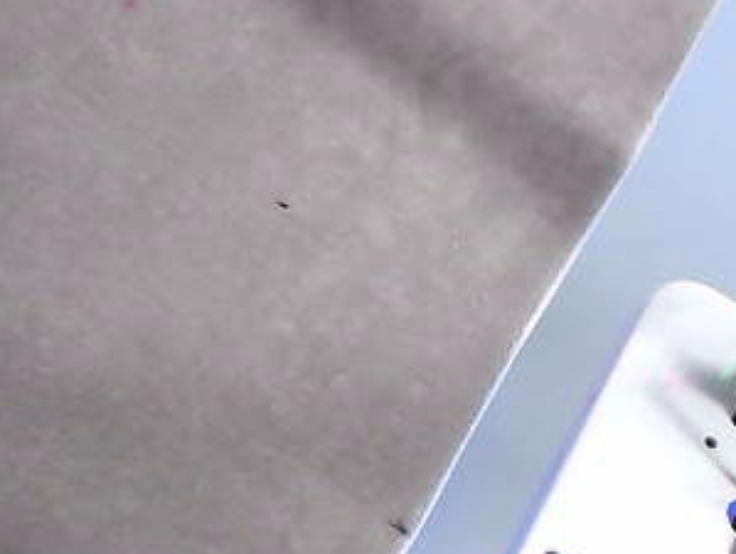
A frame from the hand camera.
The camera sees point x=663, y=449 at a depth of 20.3in.
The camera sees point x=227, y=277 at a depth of 19.8in.
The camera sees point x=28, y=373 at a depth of 17.7in.
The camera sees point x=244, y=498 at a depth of 17.7in.
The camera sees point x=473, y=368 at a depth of 20.4in.
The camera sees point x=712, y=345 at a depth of 21.9in.
